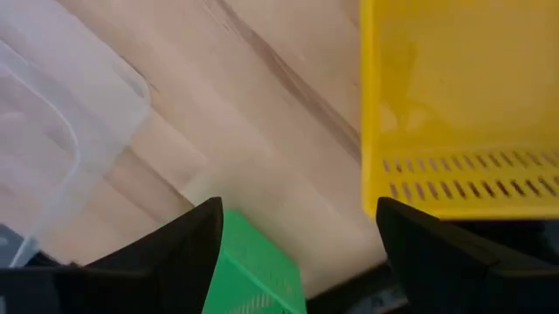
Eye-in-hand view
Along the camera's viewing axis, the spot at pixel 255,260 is 20.9 centimetres out.
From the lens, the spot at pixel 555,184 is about 15.0 centimetres away.
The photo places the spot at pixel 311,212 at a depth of 23.0 centimetres.
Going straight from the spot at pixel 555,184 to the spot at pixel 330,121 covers 12.6 centimetres.
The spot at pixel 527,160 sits 16.7 centimetres from the camera.
